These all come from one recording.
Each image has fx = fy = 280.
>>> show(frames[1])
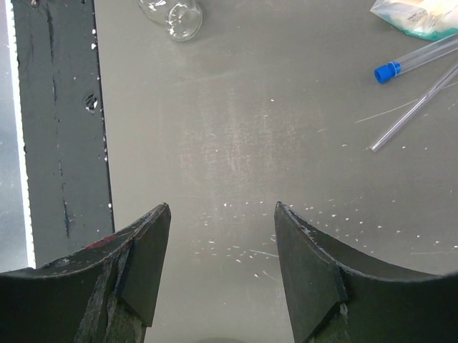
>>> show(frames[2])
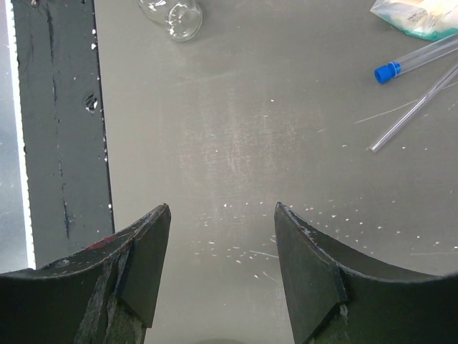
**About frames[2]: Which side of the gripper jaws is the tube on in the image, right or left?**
Right

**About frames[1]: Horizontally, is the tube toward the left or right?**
Right

